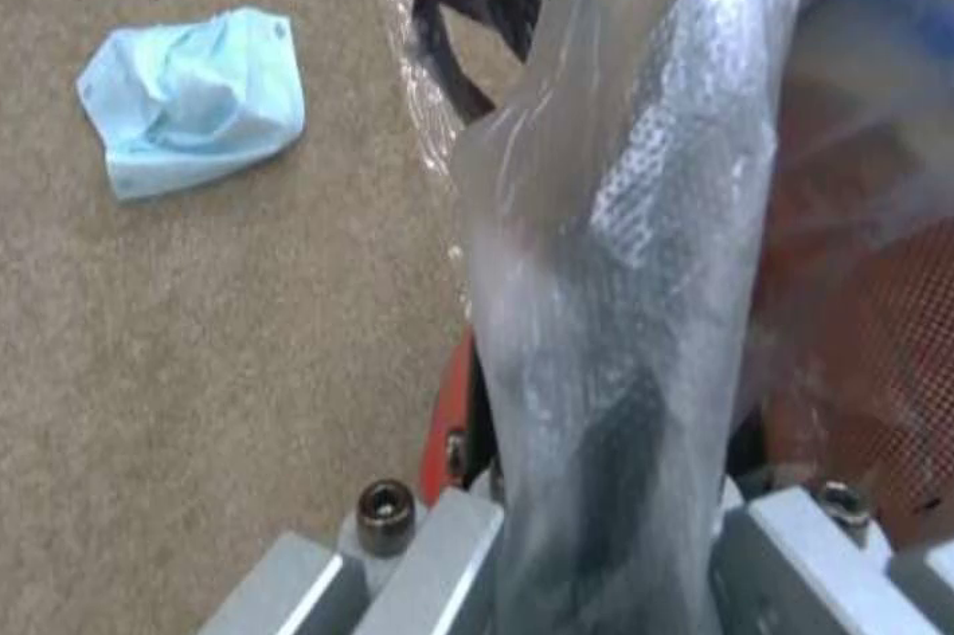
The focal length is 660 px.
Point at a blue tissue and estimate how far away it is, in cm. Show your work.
Location: (187, 102)
Endpoints: (92, 120), (300, 82)
Size in pixels = √((300 - 92)² + (120 - 82)²) = 211 px
Real size ≈ 12.0 cm
Distance from the camera = focal length × real size / size in pixels = 660 × 12.0 / 211 = 37.5 cm
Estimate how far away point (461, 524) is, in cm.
8.7
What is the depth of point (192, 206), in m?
0.379
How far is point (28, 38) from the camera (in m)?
0.396
